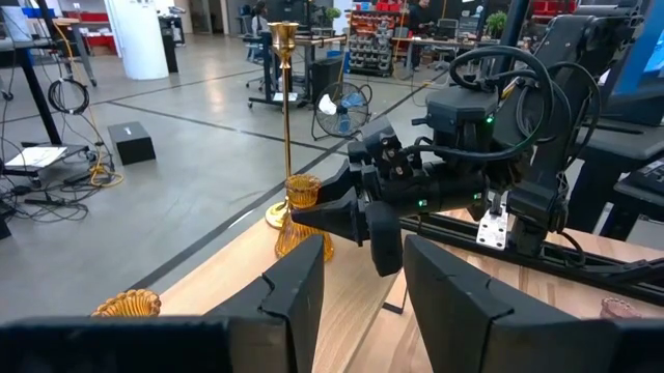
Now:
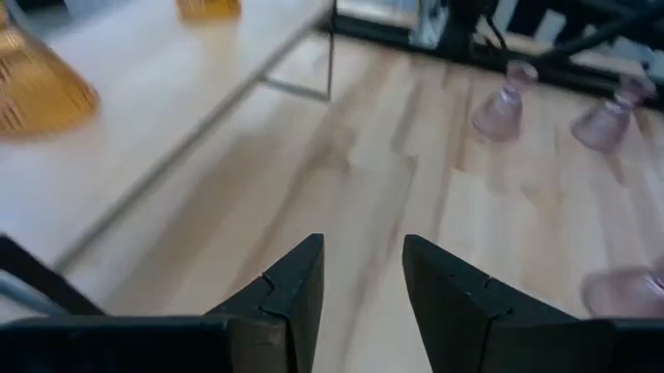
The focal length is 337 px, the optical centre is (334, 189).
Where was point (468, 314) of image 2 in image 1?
on the gripper
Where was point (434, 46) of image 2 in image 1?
[502, 246]
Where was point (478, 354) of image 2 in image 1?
on the gripper
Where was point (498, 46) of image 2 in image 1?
[572, 246]
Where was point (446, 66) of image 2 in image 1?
[522, 269]
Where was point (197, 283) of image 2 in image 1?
out of view
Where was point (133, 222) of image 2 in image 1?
out of view
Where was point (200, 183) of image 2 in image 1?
out of view
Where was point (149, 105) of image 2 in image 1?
out of view
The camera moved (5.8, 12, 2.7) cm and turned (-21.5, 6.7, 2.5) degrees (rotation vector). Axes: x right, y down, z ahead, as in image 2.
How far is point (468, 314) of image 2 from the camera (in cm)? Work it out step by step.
Match in image 1: it moves with the camera, so can't triangulate
Estimated depth: about 6.6 cm
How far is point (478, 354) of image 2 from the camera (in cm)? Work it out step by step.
Match in image 1: it moves with the camera, so can't triangulate
Estimated depth: about 6.3 cm
